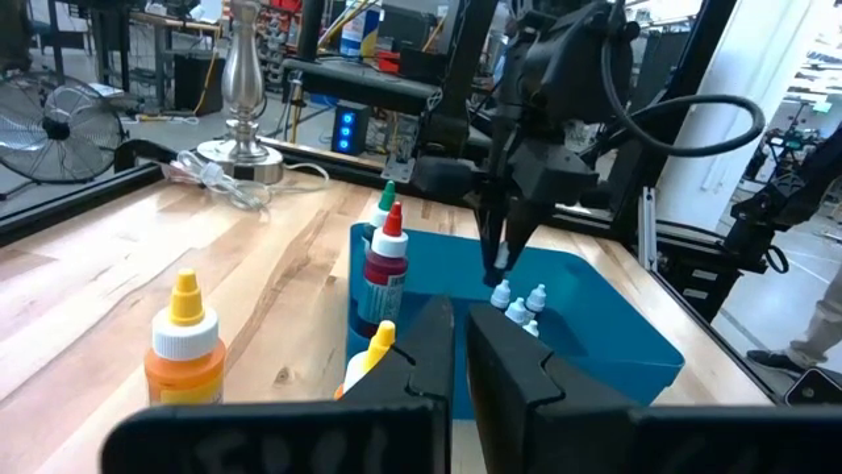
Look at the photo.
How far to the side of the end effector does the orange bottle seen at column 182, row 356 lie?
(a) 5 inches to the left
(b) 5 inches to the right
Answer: a
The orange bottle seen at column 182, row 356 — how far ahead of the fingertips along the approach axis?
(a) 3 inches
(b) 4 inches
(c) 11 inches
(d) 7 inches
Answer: a
